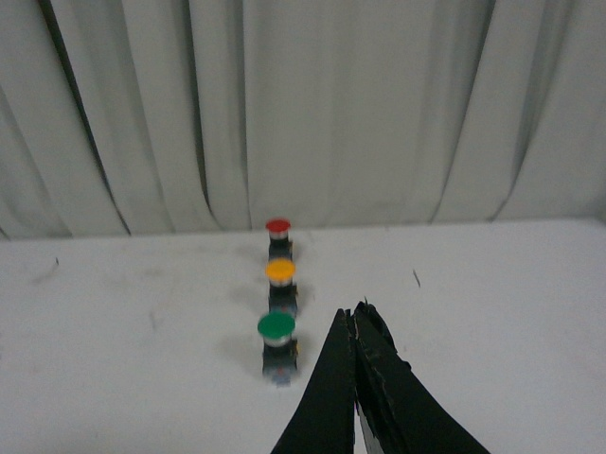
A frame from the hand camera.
Operator: Determine the distance from point (150,284) to the yellow button located at (281,287). Give it in inches.
Robot: 9.3 inches.
Operator: In this image, which is closer: the green button located at (276,345) or point (80,315)?
Robot: The green button located at (276,345).
Operator: At what distance from the camera does the yellow button located at (281,287) appear in inches?
Robot: 18.2 inches.
Operator: Could you estimate how far point (346,435) is from the camera in inches?
Robot: 2.4 inches.
